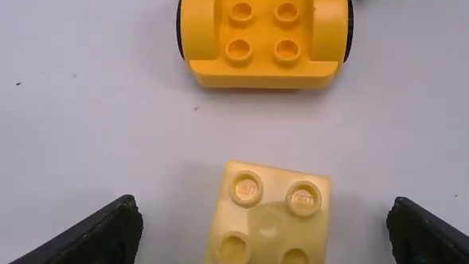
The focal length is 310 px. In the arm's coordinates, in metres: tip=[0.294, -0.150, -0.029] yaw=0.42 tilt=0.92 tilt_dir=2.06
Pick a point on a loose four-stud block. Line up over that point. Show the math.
Loose four-stud block: pixel (271, 222)
Where the gripper would land: (263, 214)
Offset right in the image: about 0.003 m
Offset up in the image: about -0.003 m
Image right, in the arm's axes = (cos(yaw), sin(yaw)) = (cos(0.42), sin(0.42)) = (0.913, 0.408)
Image up, in the arm's axes = (-sin(yaw), cos(yaw)) = (-0.408, 0.913)
Move = offset right * image right + offset up * image up = 0.003 * (0.913, 0.408) + (-0.003) * (-0.408, 0.913) = (0.004, -0.002) m
Goal = tip + move = (0.294, -0.150) + (0.004, -0.002) = (0.298, -0.152) m
Distance to move = sqrt(0.004^2 + (-0.002)^2) = 0.004 m
Already lined up (within 0.02 m)? 0.004 < 0.02, so yes
